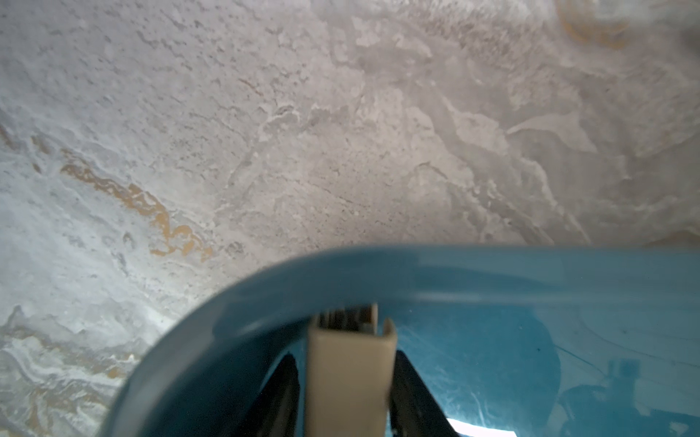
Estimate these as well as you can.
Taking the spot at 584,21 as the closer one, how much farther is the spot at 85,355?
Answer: 2.2 centimeters
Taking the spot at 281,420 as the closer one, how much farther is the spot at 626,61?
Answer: 2.6 centimeters
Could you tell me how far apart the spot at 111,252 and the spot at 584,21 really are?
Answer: 21.4 centimeters
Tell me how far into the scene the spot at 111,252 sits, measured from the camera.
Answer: 10.9 centimeters
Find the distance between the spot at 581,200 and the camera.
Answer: 10.3 centimeters
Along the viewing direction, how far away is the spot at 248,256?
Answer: 10.9 centimeters
